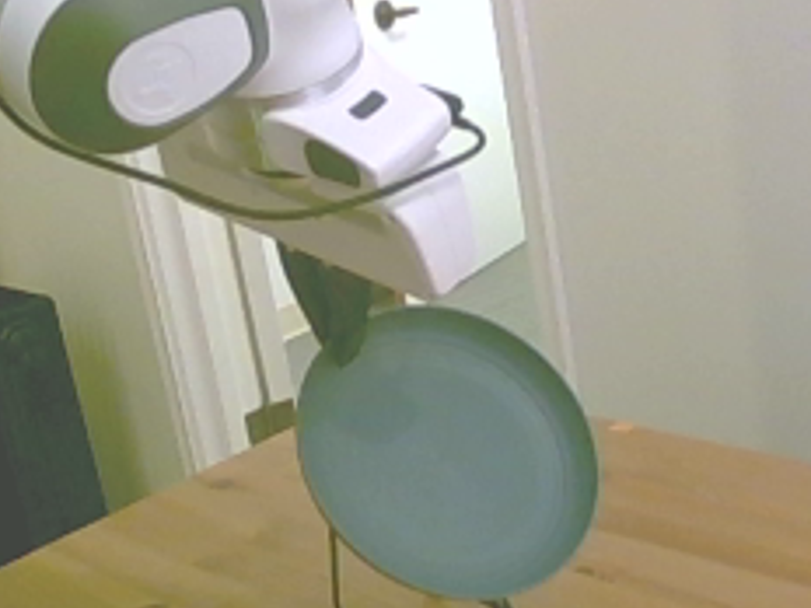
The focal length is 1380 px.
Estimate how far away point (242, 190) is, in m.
0.76
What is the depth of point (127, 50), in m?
0.57
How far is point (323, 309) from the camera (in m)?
0.81
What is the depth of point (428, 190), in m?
0.69
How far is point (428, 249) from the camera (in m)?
0.70
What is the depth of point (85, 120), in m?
0.58
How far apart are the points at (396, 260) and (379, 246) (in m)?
0.01
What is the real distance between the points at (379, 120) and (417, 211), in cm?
4.9
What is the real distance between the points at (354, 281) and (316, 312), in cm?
4.0
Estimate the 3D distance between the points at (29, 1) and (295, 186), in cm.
19.6
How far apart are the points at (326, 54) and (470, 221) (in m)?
0.12
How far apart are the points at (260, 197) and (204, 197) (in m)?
0.05
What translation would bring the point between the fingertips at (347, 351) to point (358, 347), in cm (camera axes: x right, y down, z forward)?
0.8, -0.3, -0.9
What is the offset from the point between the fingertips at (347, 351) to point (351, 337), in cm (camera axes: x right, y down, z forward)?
0.7, -1.1, -2.4
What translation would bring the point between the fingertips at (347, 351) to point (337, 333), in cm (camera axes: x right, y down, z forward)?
-0.1, -1.3, -2.9
